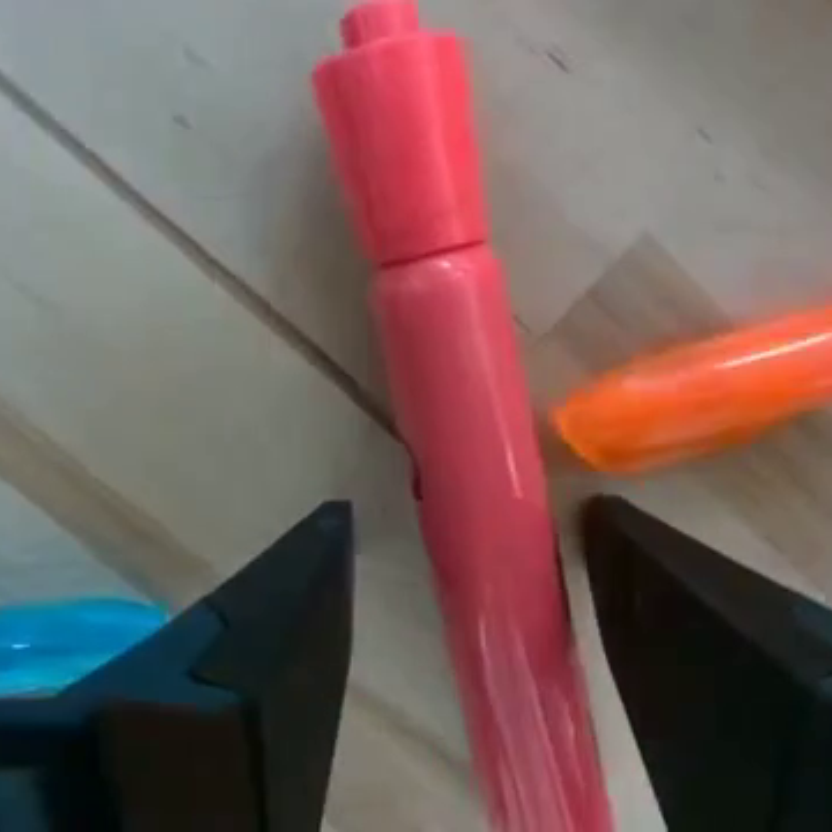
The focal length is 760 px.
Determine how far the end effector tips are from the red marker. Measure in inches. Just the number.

1

